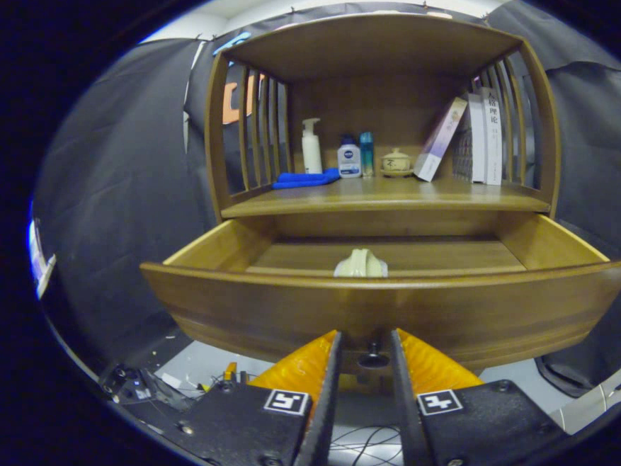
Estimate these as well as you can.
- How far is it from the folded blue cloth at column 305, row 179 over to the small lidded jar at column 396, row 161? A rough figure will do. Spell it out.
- twenty-two centimetres
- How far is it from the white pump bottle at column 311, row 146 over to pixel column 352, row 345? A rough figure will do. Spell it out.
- fifty-four centimetres
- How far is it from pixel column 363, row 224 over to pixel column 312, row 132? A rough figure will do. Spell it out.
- thirty-three centimetres
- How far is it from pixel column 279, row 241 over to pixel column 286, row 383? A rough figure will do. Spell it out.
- forty-three centimetres
